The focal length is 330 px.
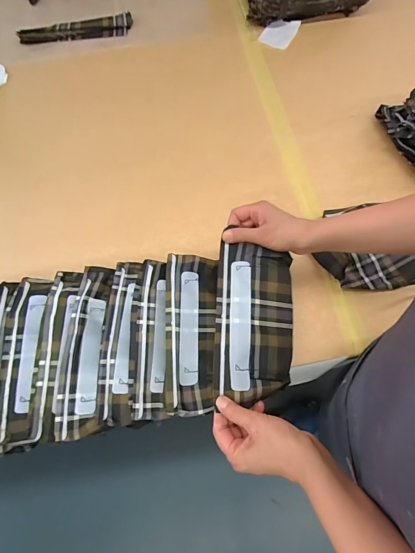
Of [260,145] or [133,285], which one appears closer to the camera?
[133,285]

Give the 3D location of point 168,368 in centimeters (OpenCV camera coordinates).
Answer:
(-5.1, 12.4, 45.5)

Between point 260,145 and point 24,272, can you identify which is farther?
point 260,145

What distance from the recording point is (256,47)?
2.446ft

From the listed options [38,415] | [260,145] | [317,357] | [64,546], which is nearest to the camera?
[38,415]

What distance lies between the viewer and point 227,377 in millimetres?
407

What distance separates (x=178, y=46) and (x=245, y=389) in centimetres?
76.8

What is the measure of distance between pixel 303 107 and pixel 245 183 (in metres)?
0.234

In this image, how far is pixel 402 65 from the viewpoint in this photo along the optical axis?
0.747m

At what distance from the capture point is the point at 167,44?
0.764 meters

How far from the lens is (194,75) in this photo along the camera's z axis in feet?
2.355

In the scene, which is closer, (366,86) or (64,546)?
(366,86)

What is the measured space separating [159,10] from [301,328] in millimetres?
846

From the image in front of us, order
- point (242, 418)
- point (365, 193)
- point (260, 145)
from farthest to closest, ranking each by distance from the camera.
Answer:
point (260, 145)
point (365, 193)
point (242, 418)

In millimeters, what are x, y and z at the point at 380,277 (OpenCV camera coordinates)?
(279, 1, 515)

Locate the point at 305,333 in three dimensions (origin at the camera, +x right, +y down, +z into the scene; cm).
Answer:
(15.4, 8.8, 50.8)

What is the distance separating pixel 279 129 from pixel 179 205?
0.275 metres

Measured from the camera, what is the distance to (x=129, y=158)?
0.646 metres

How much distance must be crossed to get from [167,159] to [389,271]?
1.477 ft

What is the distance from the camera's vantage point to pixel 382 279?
51.5 cm

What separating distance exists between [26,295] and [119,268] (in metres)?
0.142

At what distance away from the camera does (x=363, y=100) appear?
2.194ft

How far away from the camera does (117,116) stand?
68.8cm
